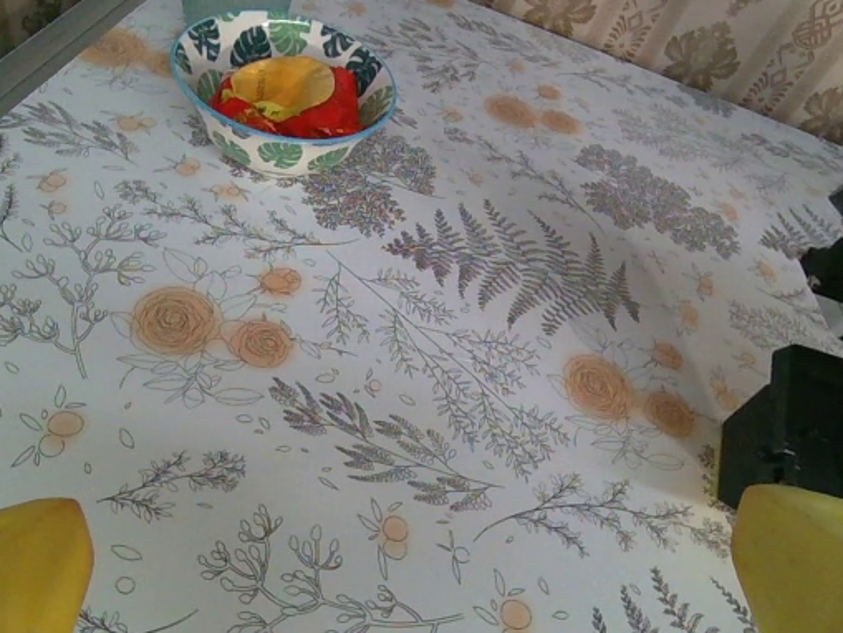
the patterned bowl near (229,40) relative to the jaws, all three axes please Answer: 103 mm to the left, 38 mm up, 335 mm forward
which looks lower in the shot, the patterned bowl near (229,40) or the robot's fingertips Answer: the robot's fingertips
